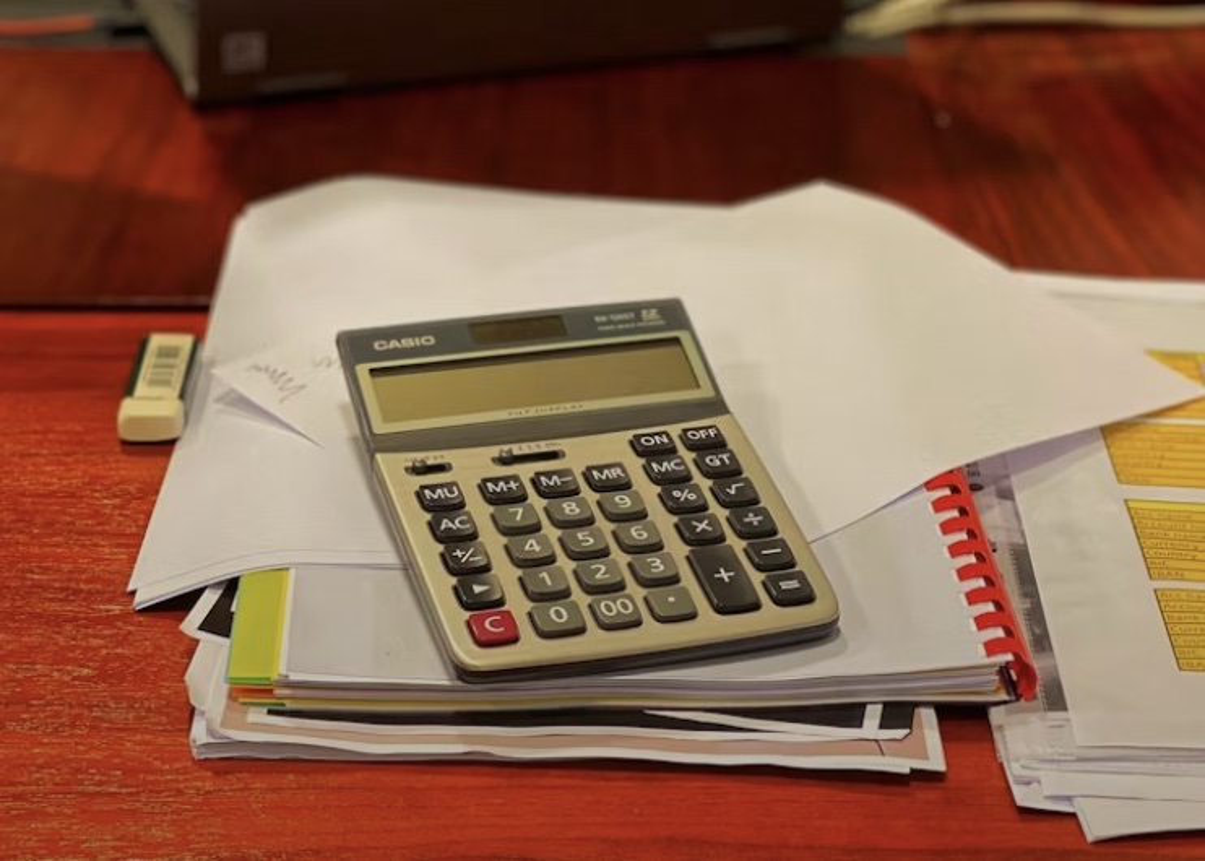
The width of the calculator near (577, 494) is 16.9 cm.
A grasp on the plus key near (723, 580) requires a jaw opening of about 1.8 cm.
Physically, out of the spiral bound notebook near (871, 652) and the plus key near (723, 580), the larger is the spiral bound notebook.
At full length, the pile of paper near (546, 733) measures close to 28.3 cm.
